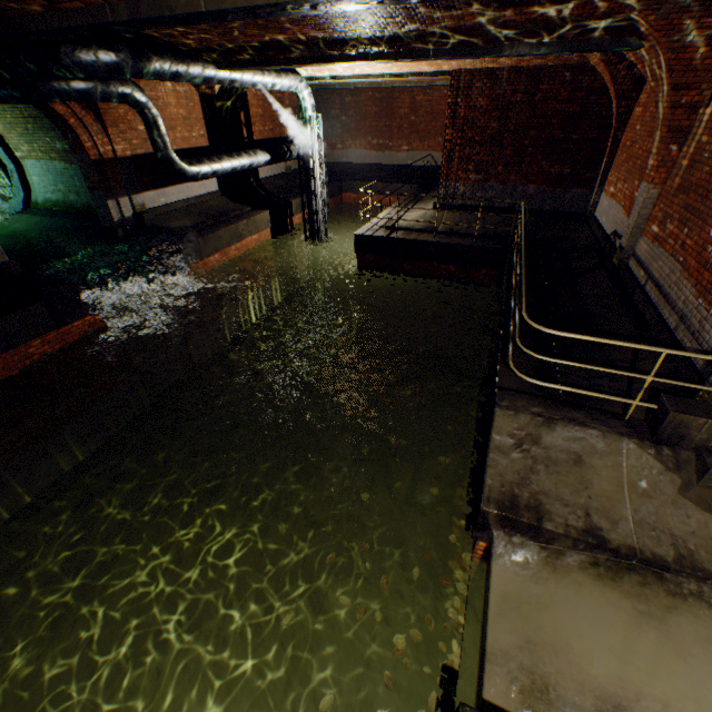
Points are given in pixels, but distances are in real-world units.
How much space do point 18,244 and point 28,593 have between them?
433 inches

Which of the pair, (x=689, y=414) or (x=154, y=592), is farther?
(x=154, y=592)

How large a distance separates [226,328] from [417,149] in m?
15.7

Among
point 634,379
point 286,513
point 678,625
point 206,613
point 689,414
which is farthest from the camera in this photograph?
point 286,513

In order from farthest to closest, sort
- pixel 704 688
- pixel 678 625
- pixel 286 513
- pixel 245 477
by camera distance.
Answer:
pixel 245 477 > pixel 286 513 > pixel 678 625 > pixel 704 688

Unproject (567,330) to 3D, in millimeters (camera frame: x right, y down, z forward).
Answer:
(3872, -457, 6504)

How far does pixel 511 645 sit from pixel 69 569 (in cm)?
954

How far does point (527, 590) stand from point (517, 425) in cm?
177

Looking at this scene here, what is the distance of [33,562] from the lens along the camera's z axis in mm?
7969

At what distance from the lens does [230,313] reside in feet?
46.6

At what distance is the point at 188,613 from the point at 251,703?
2.25m

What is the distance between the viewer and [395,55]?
7.14 metres

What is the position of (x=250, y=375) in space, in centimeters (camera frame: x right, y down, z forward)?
(-408, 76, 1382)

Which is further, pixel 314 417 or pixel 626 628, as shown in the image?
pixel 314 417

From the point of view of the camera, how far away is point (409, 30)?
246 inches

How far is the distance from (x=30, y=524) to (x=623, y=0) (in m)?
14.8

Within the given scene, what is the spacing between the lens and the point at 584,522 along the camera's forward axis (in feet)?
12.1

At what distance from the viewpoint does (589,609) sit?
3.26 meters

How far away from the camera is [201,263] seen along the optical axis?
40.2 ft

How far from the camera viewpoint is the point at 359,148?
22094 millimetres

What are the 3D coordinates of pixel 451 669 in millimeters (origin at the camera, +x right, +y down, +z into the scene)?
(966, 3182, 3617)

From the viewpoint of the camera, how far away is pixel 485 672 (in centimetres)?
305

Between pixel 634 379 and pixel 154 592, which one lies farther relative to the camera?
pixel 154 592
